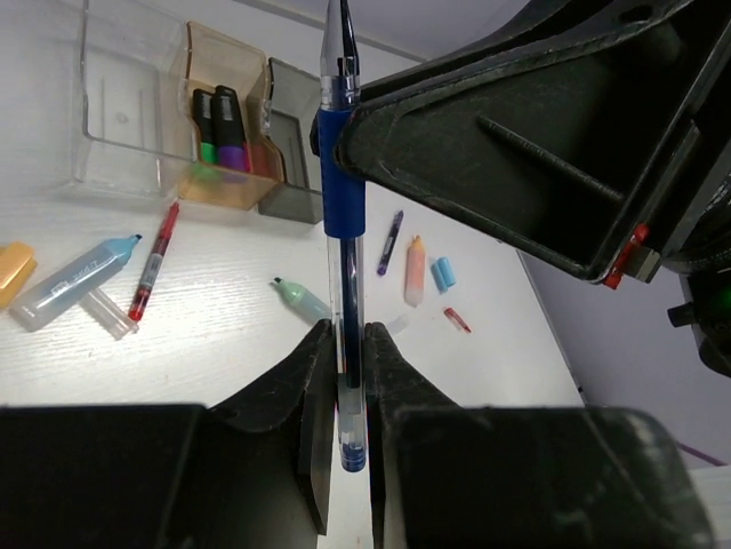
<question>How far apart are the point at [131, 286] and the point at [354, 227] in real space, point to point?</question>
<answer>Roughly 30.8 cm.</answer>
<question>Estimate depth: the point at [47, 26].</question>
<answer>Roughly 39.2 cm.</answer>
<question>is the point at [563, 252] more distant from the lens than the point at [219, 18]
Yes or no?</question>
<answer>No.</answer>
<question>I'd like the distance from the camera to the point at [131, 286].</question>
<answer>Roughly 35.2 cm.</answer>
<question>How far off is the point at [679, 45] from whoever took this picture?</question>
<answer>Roughly 11.1 cm.</answer>
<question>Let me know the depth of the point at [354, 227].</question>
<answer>Roughly 10.7 cm.</answer>
